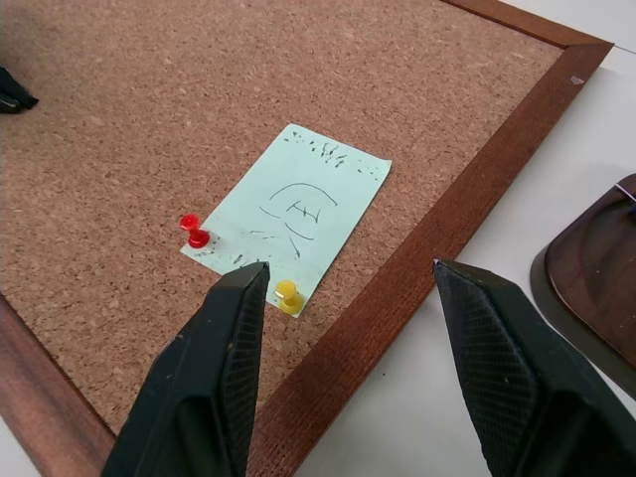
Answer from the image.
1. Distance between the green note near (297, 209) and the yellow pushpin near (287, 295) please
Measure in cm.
4.2 cm
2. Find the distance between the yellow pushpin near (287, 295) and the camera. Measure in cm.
12.0 cm
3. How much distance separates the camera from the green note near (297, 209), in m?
0.151 m
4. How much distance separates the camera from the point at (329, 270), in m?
0.138 m
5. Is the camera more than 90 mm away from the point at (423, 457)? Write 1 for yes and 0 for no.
1
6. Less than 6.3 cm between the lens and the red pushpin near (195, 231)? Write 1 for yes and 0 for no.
0
